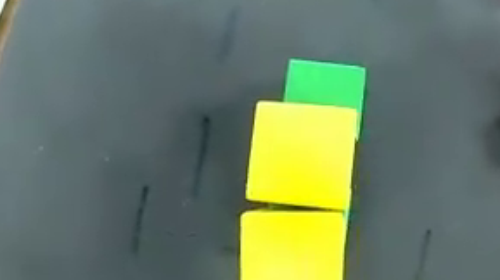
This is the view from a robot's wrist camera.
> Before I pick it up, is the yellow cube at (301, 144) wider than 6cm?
No.
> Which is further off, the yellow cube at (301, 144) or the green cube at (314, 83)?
The green cube.
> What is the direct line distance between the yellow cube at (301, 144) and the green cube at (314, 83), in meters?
0.041m.
